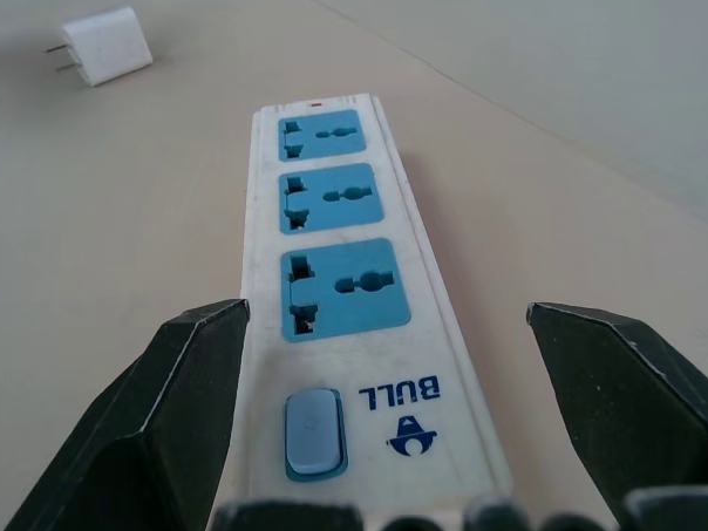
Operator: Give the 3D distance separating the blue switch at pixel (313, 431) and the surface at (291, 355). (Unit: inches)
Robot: Approximately 0.8 in.
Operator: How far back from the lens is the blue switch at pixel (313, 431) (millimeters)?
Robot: Approximately 95 mm.
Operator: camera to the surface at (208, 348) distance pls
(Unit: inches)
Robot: Approximately 3.0 in.
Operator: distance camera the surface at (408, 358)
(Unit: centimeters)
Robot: Approximately 10.8 cm.
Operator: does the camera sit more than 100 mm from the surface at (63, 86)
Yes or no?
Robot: Yes.
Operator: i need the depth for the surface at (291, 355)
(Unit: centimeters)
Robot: Approximately 11.0 cm.
